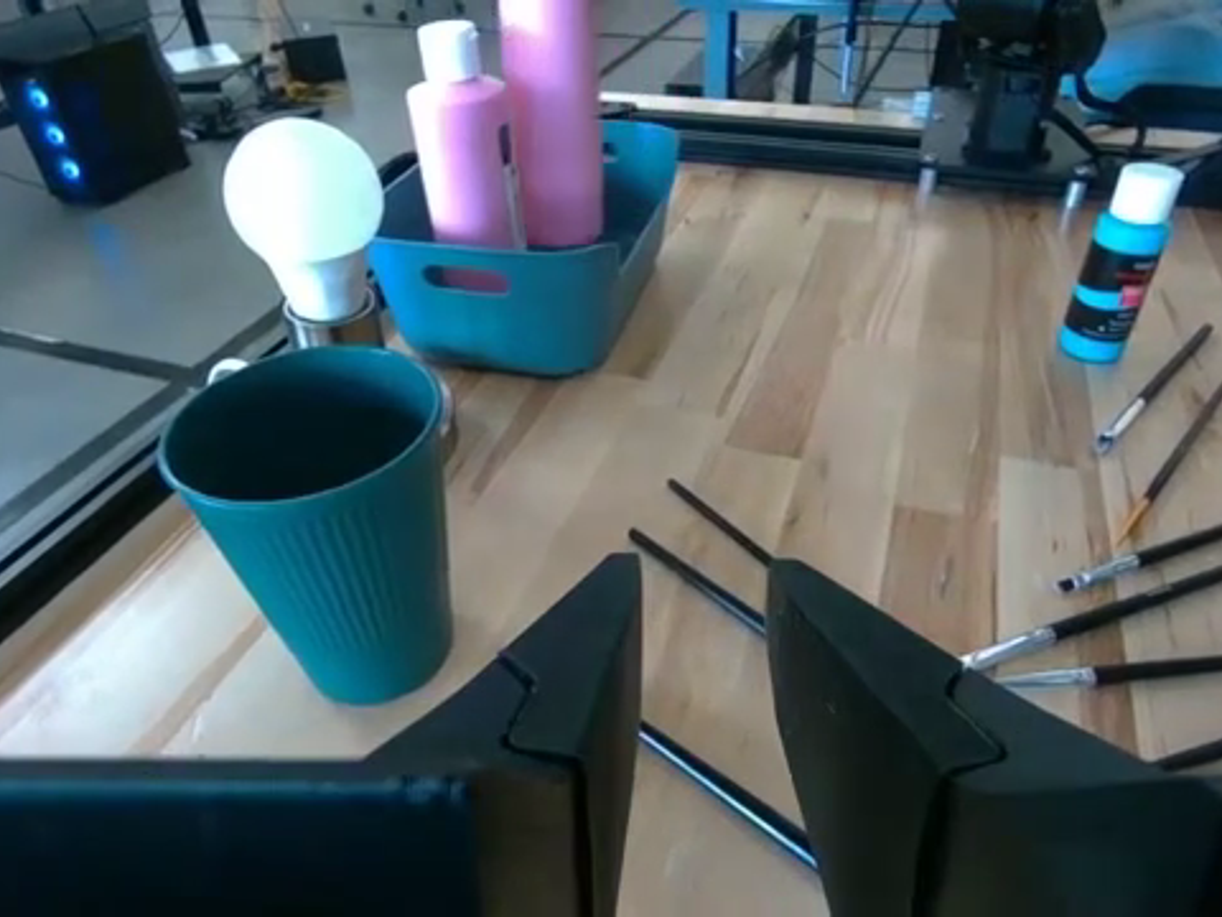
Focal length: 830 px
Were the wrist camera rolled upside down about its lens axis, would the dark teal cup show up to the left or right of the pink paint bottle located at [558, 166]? right
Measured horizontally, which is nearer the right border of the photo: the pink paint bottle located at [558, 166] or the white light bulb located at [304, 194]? the pink paint bottle
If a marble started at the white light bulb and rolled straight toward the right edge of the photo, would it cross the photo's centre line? yes
